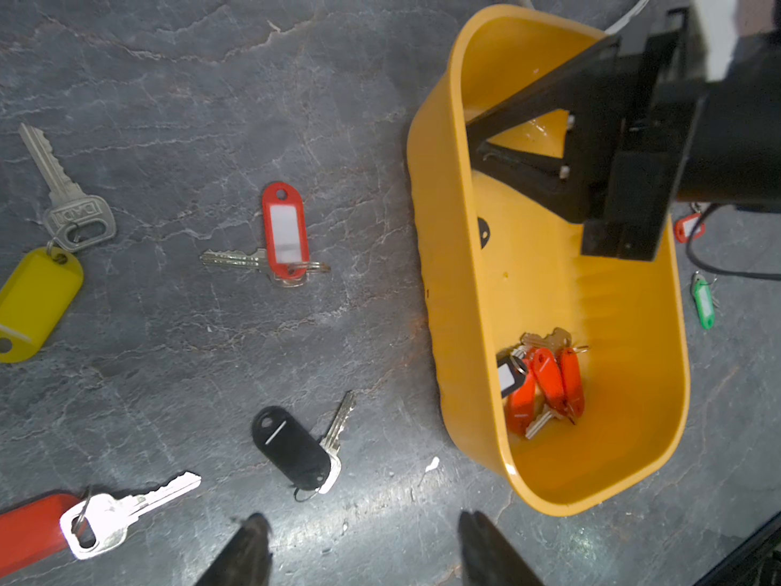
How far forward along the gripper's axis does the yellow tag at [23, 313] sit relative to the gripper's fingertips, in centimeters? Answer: approx. 7.1 cm
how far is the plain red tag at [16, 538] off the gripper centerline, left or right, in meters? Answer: 0.140 m to the left
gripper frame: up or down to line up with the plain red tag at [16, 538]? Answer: down
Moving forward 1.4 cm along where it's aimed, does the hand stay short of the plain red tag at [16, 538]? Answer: yes
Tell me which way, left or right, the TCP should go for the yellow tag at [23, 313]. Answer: left
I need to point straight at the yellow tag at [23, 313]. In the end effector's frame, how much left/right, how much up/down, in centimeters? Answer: 14.0 cm to the left / 2.5 cm up
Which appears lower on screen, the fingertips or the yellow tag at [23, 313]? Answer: the fingertips
